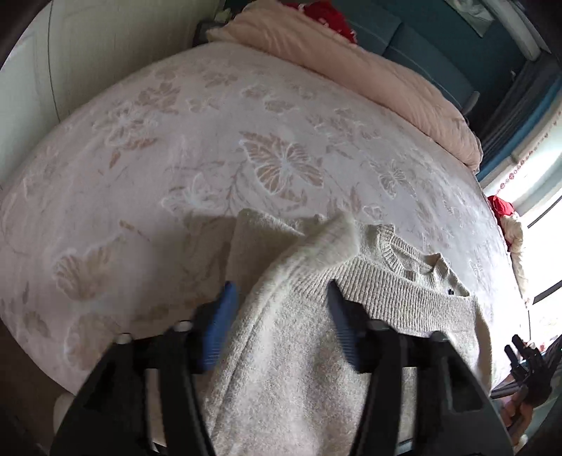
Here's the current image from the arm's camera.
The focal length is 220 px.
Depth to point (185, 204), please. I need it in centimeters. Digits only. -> 21.6
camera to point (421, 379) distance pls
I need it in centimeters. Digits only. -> 4.9
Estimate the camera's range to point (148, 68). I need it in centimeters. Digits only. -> 33.9
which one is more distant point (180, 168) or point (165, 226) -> point (180, 168)
